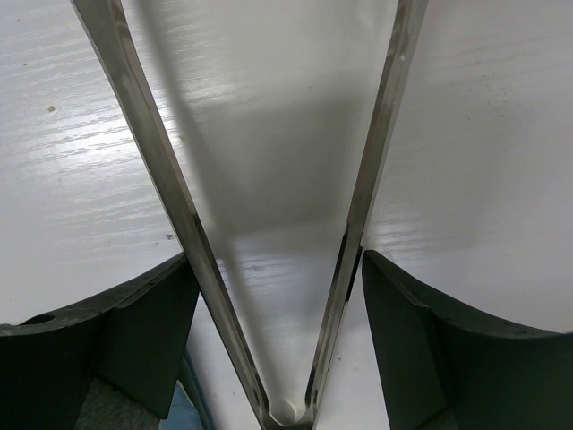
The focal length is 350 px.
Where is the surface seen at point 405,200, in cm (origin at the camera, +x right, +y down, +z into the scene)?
(4.5, -0.5, 14.3)

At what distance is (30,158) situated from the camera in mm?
136

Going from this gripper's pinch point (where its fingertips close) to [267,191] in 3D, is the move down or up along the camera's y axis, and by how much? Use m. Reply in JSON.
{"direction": "up", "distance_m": 0.028}

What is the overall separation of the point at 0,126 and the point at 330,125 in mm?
125

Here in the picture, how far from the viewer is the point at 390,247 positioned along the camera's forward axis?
151mm

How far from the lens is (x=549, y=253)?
15.3cm

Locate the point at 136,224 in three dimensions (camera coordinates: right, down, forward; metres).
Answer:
(-0.066, 0.005, 0.147)

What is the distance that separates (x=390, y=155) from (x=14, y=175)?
14.9cm

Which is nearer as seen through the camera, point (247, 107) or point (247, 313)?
point (247, 107)

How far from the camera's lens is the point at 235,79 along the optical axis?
127 mm

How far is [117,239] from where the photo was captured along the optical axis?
149 mm

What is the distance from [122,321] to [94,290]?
9.1cm

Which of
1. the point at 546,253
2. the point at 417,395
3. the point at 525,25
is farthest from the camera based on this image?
the point at 546,253

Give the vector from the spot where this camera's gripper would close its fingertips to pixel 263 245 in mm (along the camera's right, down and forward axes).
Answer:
(-7, -5, 1)

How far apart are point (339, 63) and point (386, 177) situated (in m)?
0.047

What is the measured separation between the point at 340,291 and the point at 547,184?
9.6 cm

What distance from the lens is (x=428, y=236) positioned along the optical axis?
5.88 inches

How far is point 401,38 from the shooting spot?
12.2 cm

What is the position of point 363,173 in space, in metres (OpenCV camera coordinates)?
(0.027, -0.015, 0.139)

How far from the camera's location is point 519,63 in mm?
125

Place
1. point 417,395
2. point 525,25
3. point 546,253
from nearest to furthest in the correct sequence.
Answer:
point 417,395 → point 525,25 → point 546,253

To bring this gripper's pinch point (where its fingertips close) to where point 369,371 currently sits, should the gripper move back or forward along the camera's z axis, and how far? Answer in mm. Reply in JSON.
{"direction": "forward", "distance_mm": 28}

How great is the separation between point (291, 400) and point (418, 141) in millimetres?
145

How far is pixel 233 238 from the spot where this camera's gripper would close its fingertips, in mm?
22

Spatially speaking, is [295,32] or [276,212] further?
[276,212]

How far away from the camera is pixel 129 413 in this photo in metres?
0.087

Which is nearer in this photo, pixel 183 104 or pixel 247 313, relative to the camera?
pixel 183 104
